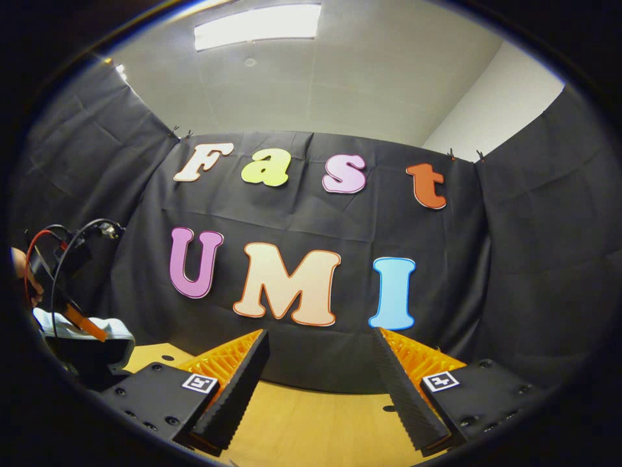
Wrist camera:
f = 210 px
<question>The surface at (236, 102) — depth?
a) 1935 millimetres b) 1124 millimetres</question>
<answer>a</answer>
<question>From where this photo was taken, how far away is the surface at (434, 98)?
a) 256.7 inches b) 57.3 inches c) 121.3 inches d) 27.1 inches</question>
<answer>b</answer>
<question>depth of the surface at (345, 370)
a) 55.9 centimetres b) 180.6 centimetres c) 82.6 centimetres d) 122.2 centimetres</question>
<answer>a</answer>
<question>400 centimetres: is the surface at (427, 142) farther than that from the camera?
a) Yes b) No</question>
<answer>b</answer>
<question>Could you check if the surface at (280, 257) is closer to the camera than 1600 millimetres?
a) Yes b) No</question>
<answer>a</answer>
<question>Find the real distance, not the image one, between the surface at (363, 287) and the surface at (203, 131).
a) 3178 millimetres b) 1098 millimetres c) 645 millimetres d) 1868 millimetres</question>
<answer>a</answer>
